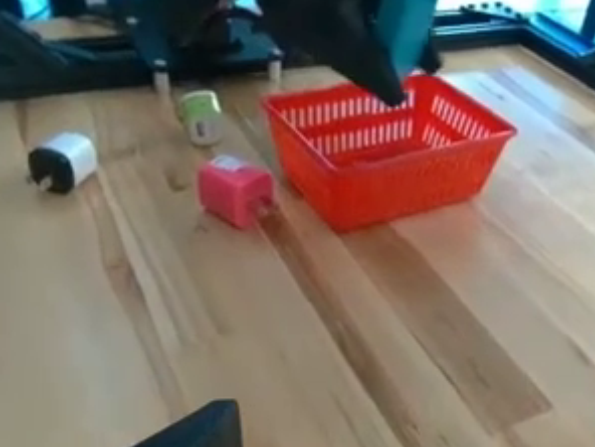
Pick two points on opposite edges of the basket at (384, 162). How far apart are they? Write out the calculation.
Actual size ≈ 16.1 cm
Edge pixels: (284, 170), (497, 116)
Size in the image = √((497 - 284)² + (170 - 116)²) = 220 px
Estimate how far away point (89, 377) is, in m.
0.33
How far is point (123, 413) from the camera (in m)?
0.32
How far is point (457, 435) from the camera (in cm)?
32.7
